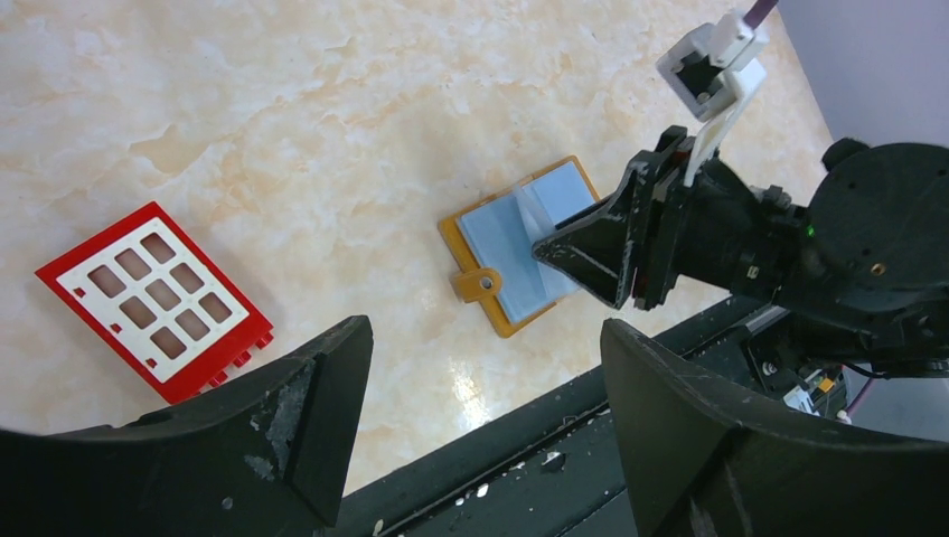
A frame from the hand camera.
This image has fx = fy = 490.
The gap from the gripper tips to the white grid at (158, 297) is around 20 cm.
